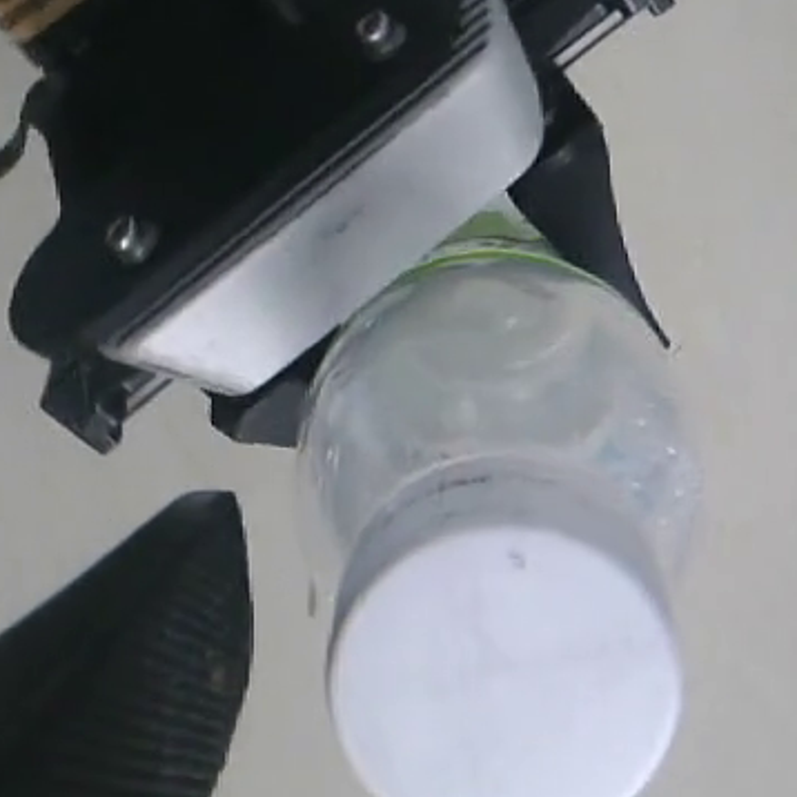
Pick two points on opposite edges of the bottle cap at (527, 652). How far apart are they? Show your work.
True size ~ 3.8 cm
Endpoints: (330, 652), (677, 652)
Size in pixels = 677 - 330 = 347 px
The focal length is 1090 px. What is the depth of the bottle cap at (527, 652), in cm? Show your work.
Distance from the camera = focal length * true size / size in pixels = 1090 * 3.8 / 347 = 11.9 cm
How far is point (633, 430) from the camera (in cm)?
16.0
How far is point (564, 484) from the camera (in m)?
0.13
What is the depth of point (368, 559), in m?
0.12
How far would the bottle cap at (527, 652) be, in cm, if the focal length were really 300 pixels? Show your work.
Distance from the camera = focal length * true size / size in pixels = 300 * 3.8 / 347 = 3.3 cm
